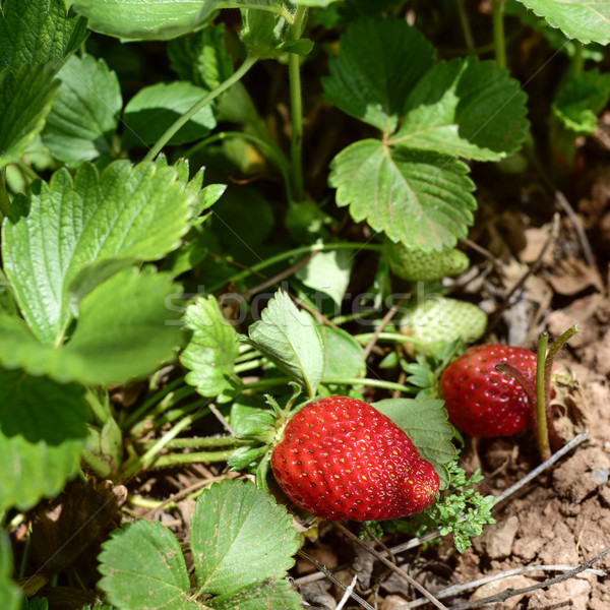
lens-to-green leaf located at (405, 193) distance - 25.6 centimetres.
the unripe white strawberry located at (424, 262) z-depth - 26.6 centimetres.
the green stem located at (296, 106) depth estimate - 25.0 centimetres.
